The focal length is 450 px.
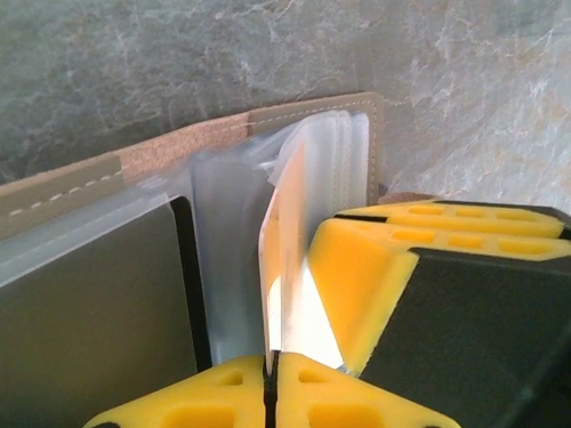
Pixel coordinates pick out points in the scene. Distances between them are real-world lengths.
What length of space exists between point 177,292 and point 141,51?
5.3 cm

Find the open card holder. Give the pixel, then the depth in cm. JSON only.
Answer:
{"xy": [19, 210], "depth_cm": 7.6}

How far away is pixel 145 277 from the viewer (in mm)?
96

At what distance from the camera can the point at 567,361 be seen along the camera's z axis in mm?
91

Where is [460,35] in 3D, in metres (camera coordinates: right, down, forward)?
(0.070, -0.072, 0.183)

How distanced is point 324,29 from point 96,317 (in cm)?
9.3

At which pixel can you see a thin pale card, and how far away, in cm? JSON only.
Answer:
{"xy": [283, 244], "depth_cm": 11.2}

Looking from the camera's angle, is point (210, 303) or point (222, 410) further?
point (210, 303)

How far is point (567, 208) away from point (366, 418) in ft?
1.56

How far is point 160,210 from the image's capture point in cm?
9.6

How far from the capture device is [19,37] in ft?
0.23

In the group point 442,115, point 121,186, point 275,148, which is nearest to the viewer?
point 121,186

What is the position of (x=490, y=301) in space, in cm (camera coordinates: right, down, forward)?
(4.2, 1.8, 9.3)

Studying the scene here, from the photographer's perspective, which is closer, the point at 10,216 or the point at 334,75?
the point at 10,216

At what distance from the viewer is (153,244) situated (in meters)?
0.10

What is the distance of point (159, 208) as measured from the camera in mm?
96

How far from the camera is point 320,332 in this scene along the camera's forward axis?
0.469 ft

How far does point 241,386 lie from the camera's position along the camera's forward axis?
7.5 cm
